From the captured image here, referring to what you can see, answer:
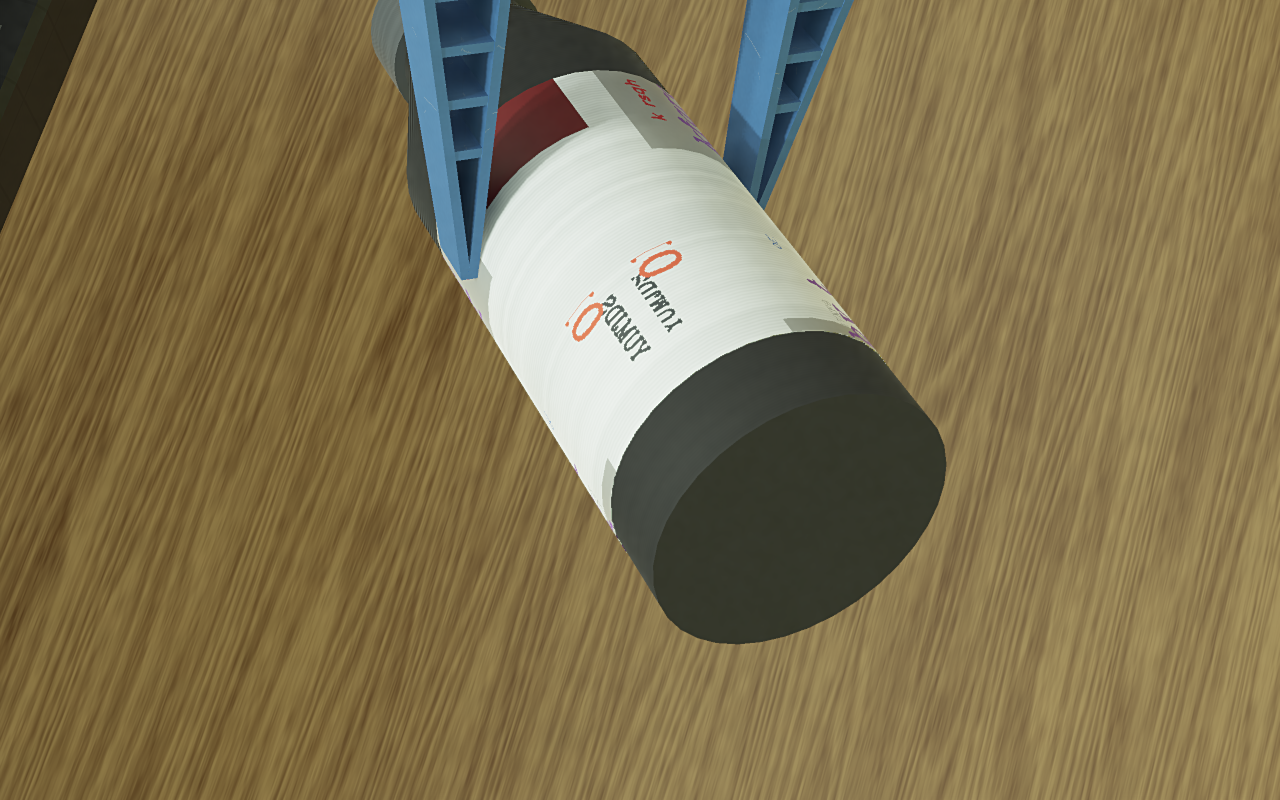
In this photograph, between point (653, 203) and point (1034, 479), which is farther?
point (1034, 479)

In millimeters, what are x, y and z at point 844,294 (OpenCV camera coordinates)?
(133, -69, 1485)

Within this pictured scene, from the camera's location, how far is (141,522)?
142.1 cm

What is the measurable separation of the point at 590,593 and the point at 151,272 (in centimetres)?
35.3

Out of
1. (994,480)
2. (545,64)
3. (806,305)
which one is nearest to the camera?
(806,305)

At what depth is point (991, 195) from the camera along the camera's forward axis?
1510 millimetres

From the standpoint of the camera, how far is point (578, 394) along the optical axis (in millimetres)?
344

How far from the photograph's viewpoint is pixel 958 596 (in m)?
1.428

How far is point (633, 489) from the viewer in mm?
331

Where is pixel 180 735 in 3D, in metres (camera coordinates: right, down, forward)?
(-0.279, 0.203, 1.383)

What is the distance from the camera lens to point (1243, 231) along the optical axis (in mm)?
1509

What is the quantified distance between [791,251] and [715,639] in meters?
0.062

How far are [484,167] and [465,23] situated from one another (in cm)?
2.4

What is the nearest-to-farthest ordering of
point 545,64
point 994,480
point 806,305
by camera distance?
1. point 806,305
2. point 545,64
3. point 994,480

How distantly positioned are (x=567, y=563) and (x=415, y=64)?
42.69 inches

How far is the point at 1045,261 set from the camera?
149.7 cm

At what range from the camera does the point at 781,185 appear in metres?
1.506

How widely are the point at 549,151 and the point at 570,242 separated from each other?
0.81 inches

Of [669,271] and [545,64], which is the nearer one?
[669,271]

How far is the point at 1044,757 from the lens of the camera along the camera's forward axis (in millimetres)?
1400

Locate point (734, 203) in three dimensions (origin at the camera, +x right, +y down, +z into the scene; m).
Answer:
(0.015, -0.031, 0.359)

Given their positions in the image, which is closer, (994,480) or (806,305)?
(806,305)

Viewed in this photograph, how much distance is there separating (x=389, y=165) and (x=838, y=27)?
3.773ft
